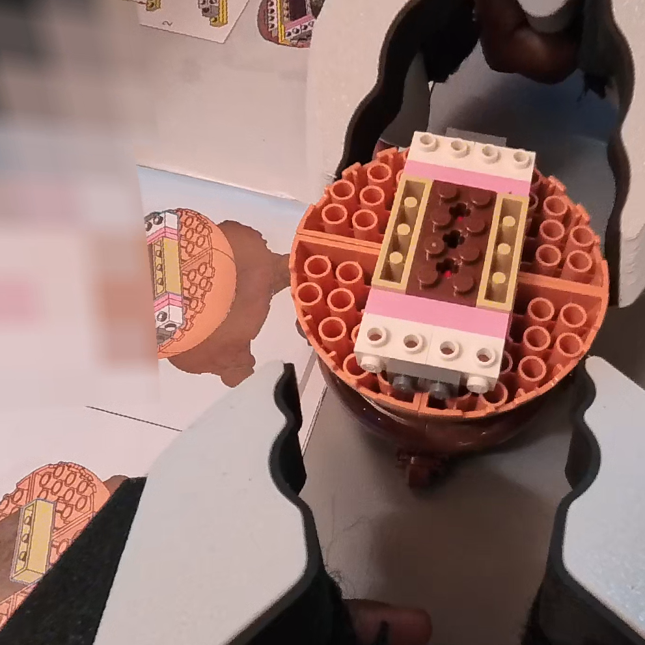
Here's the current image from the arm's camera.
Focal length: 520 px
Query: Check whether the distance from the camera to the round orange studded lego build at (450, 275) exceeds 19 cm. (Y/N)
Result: N
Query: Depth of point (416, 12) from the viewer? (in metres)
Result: around 0.148 m
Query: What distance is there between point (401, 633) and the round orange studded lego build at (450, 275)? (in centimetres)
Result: around 10.0 cm
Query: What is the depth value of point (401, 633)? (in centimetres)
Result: around 13.5 cm
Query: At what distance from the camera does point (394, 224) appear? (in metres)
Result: around 0.128 m
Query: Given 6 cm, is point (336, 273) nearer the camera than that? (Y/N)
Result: N
